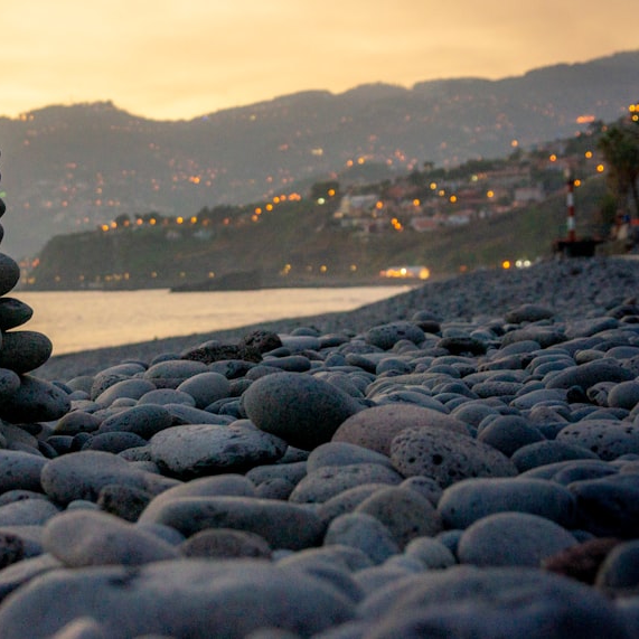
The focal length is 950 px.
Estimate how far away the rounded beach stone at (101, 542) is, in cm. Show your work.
Edge pixels: (46, 551), (173, 546)
Real size ≈ 31.8 cm
Size in pixels = sqrt((173 - 46)^2 + (551 - 546)^2) = 127 px
Distance from the camera = focal length * real size / size in pixels = 950 * 31.8 / 127 = 237.9 cm
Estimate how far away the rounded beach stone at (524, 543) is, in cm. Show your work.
Edge pixels: (459, 539), (576, 541)
Real size ≈ 30.5 cm
Size in pixels = sqrt((576 - 459)^2 + (541 - 539)^2) = 117 px
Distance from the camera = focal length * real size / size in pixels = 950 * 30.5 / 117 = 247.6 cm
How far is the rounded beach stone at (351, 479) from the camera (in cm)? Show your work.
Edge pixels: (288, 500), (396, 472)
Real size ≈ 37.6 cm
Size in pixels = sqrt((396 - 288)^2 + (500 - 472)^2) = 112 px
Distance from the camera = focal length * real size / size in pixels = 950 * 37.6 / 112 = 318.9 cm
